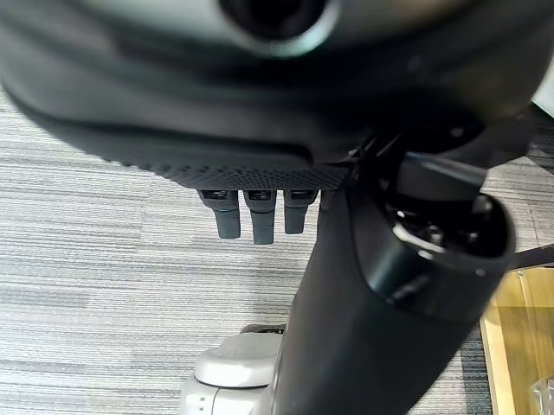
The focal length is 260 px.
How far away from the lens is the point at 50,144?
0.624m

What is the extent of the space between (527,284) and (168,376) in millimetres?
696

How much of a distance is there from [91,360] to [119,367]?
0.060 meters

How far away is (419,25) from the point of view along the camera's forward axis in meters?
0.041

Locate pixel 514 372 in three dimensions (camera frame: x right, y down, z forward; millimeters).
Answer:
(378, 263, 431)

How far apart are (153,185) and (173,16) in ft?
2.109

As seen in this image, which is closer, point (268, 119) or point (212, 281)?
point (268, 119)

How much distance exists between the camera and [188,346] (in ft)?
1.737

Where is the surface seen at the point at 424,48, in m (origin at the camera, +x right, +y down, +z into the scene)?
(0.022, -0.027, 0.043)

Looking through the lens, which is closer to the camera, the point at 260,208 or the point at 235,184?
the point at 235,184

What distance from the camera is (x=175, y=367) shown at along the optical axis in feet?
1.706

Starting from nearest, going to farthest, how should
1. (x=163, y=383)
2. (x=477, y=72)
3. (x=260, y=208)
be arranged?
(x=477, y=72)
(x=260, y=208)
(x=163, y=383)

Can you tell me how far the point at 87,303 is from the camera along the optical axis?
54.3cm

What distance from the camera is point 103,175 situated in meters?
0.611

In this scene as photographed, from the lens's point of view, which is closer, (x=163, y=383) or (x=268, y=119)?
(x=268, y=119)

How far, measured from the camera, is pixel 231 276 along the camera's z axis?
570 mm

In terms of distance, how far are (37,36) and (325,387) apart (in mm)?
98

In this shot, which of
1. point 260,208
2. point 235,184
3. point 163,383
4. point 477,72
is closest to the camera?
point 477,72

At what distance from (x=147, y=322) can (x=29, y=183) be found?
424mm

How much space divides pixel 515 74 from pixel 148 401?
0.676 metres

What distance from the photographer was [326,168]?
73 millimetres

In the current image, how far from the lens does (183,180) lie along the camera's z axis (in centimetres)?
9.1

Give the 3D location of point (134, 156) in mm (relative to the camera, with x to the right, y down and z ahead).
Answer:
(-40, -15, 67)
